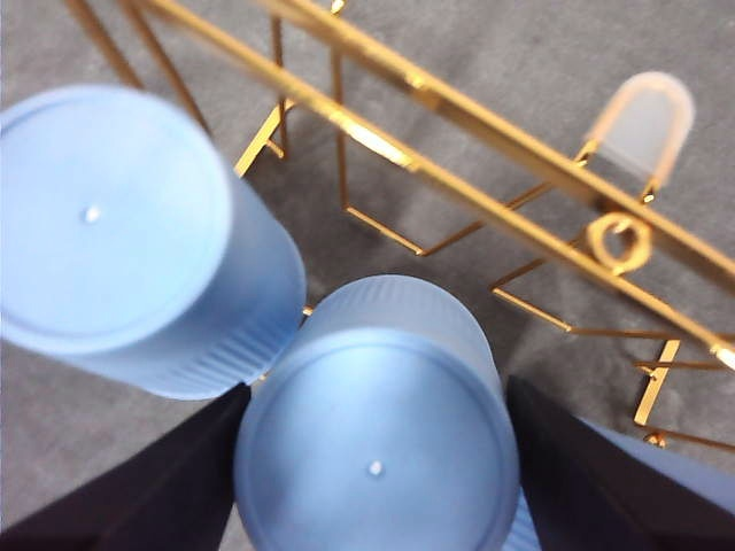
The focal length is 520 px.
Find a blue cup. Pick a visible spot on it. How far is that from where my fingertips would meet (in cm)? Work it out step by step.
Where the fingertips would meet: at (380, 398), depth ≈ 12.3 cm
Blue cup: at (376, 444), depth ≈ 9.9 cm
Ahead = object depth − fingertip depth = 9.9 − 12.3 = -2.4 cm
Right of the fingertips ≈ -0.1 cm
Down from the fingertips ≈ 0.3 cm
Straight-line distance = √(ahead² + right² + down²) = √((-2.4)² + (-0.1)² + 0.3²) = 2.4 cm
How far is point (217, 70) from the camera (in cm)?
26.0
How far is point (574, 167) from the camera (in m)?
0.09
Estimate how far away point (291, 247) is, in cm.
16.1
